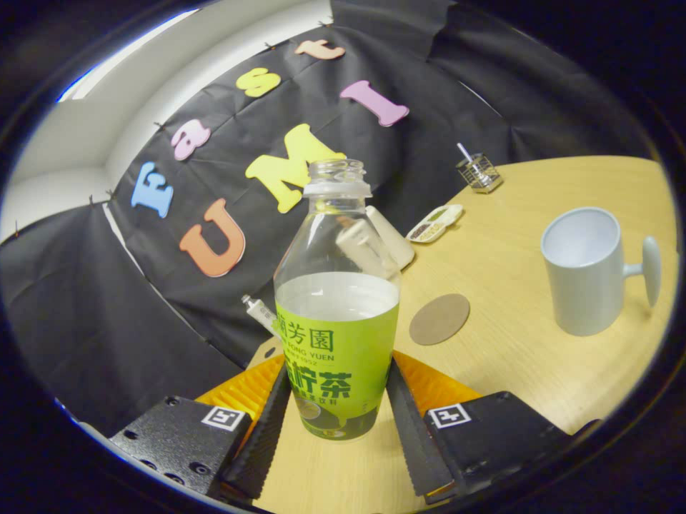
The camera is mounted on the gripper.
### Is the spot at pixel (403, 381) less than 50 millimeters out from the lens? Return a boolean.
False

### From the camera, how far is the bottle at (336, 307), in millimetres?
84

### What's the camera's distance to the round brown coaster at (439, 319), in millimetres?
290

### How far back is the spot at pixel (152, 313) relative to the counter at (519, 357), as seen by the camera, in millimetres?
535

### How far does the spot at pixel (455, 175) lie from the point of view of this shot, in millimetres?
742

